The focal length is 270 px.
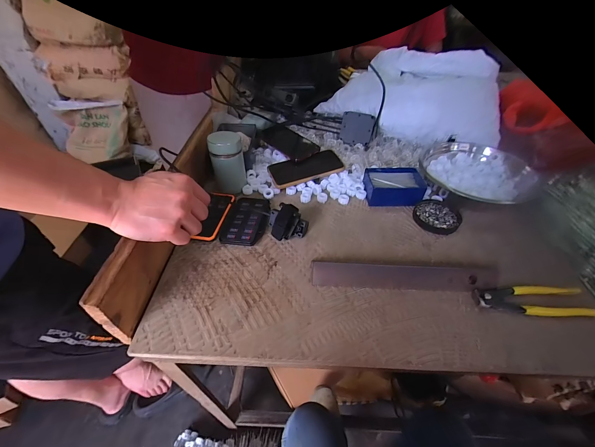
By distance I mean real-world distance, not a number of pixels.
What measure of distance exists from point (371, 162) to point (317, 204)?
19.5 cm

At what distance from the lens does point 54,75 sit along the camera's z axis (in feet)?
5.834

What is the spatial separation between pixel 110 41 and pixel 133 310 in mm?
2057

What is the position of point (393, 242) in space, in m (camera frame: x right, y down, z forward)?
(0.176, 0.035, 0.492)

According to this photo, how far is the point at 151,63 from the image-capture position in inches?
31.30

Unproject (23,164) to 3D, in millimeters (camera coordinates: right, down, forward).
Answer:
(-264, -57, 259)

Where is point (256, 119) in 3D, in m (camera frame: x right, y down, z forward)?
(-0.110, -0.282, 0.727)

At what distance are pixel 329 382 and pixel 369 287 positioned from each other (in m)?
0.631

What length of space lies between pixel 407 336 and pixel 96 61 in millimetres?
2352

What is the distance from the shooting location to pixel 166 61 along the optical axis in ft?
2.592

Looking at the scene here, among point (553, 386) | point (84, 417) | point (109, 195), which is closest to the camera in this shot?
point (109, 195)

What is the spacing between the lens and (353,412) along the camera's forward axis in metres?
0.955

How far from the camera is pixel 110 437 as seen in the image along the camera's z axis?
0.887 meters

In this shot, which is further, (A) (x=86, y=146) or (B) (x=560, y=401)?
(A) (x=86, y=146)

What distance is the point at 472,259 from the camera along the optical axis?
0.462 m

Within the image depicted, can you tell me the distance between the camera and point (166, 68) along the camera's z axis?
2.618 ft

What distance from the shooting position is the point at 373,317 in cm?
38.6

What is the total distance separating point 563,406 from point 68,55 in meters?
2.952

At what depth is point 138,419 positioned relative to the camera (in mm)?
934

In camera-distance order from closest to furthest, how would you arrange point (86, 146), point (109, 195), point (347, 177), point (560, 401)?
point (109, 195) < point (347, 177) < point (560, 401) < point (86, 146)

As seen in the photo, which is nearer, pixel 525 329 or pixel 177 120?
pixel 525 329

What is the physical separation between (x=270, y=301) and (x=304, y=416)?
244 mm
